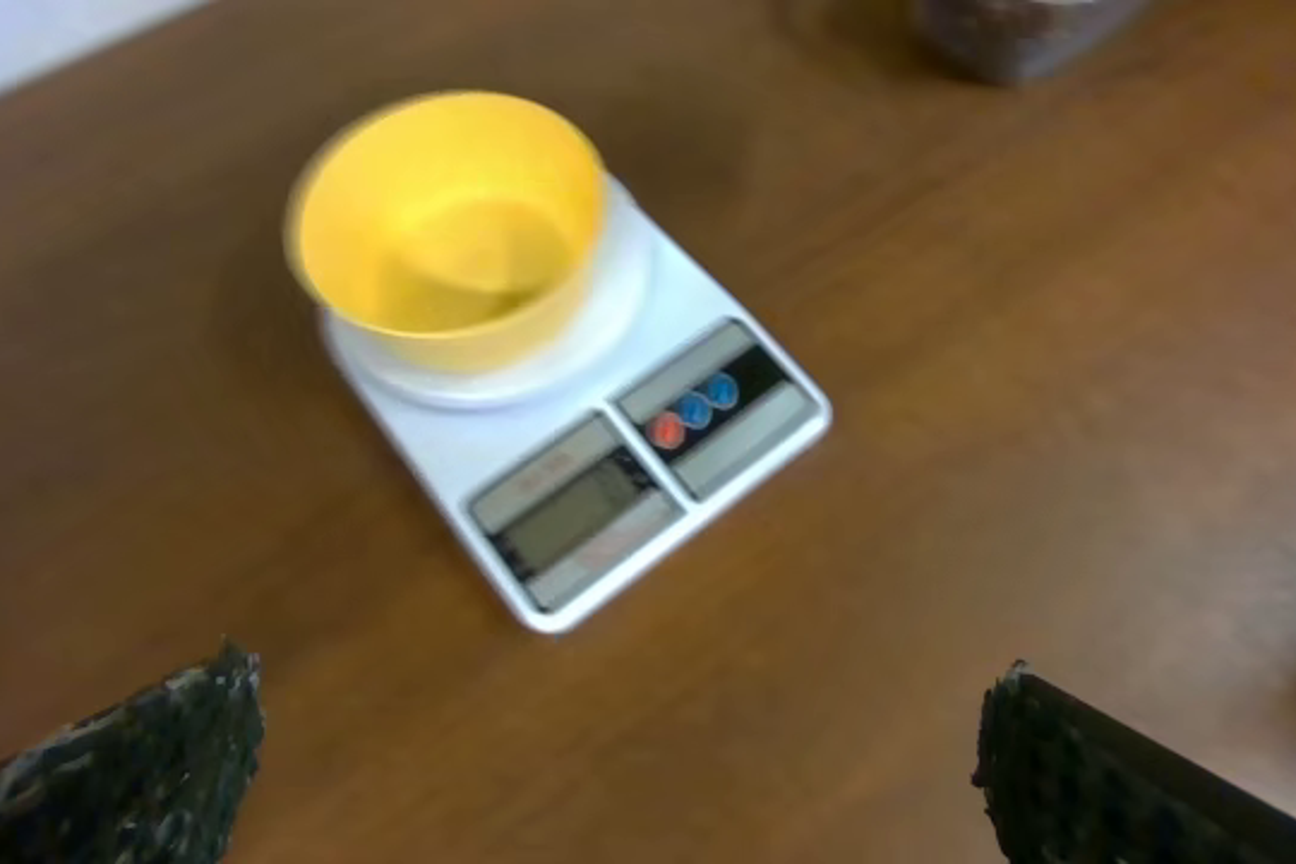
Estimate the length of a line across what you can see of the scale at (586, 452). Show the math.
True size ≈ 15.2 cm
Edge pixels: (425, 488), (707, 276)
Size in the image = √((707 - 425)² + (488 - 276)²) = 353 px
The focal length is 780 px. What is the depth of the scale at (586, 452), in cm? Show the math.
Distance from the camera = focal length × true size / size in the image = 780 × 15.2 / 353 = 33.6 cm
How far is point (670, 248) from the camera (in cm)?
35.7
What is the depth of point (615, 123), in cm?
42.9
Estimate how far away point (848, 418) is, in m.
0.34
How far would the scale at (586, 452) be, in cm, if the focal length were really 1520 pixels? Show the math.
Distance from the camera = focal length × true size / size in the image = 1520 × 15.2 / 353 = 65.5 cm
